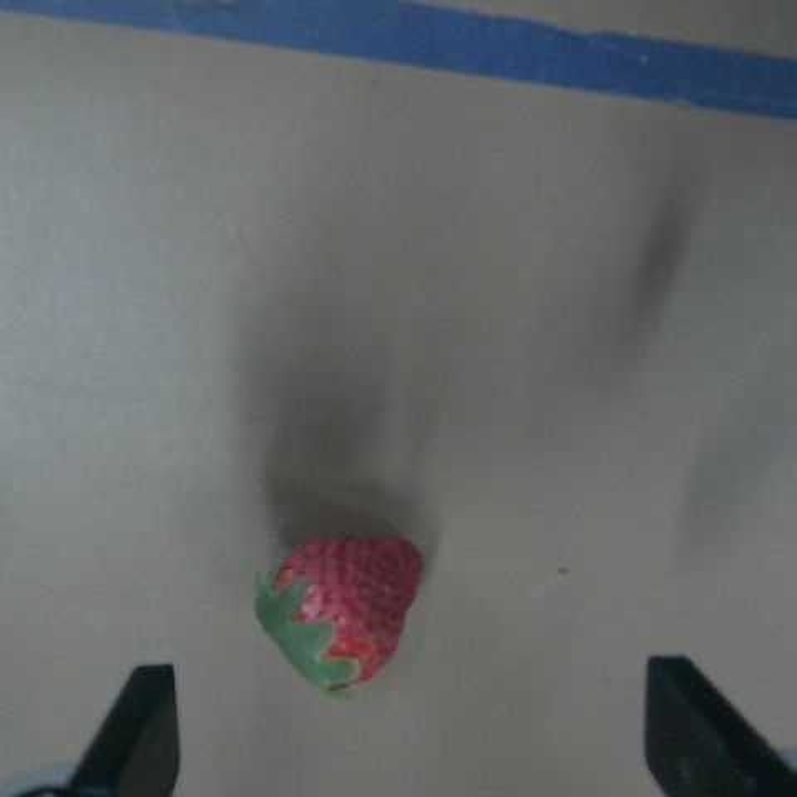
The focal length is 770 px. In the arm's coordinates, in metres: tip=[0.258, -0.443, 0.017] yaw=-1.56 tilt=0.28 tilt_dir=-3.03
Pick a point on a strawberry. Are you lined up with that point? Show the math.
Strawberry: pixel (336, 598)
Spot straight below the gripper: (395, 603)
Error right in the image ≈ -0.014 m
Error up in the image ≈ 0.020 m
Image right, in the arm's axes = (cos(yaw), sin(yaw)) = (cos(-1.56), sin(-1.56)) = (0.011, -1.000)
Image up, in the arm's axes = (-sin(yaw), cos(yaw)) = (1.000, 0.011)
Move = error right × image right + error up × image up = -0.014 × (0.011, -1.000) + 0.020 × (1.000, 0.011) = (0.020, 0.014) m
New position = tip + move = (0.258, -0.443) + (0.020, 0.014) = (0.278, -0.429) m
Length of the move = √(0.020² + 0.014²) = 0.024 m
Lined up (within 0.02 m)? 0.024 ≥ 0.02, so no
